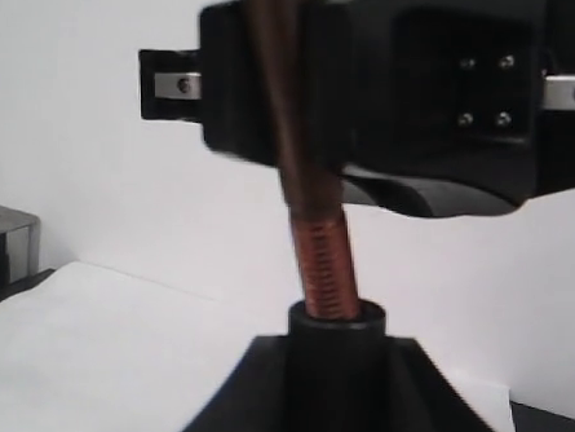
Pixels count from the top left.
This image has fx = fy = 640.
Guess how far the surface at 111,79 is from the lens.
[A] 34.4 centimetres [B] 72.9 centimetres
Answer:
B
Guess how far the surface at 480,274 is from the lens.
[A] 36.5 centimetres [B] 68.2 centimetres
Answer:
B
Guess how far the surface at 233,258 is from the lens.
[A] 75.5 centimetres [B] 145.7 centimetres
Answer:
A
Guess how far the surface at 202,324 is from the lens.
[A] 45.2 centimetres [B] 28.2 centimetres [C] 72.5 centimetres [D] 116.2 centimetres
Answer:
C
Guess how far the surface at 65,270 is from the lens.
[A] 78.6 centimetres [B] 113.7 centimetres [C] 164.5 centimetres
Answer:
A
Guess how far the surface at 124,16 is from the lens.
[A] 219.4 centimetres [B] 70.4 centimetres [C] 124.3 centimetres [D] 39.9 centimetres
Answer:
B
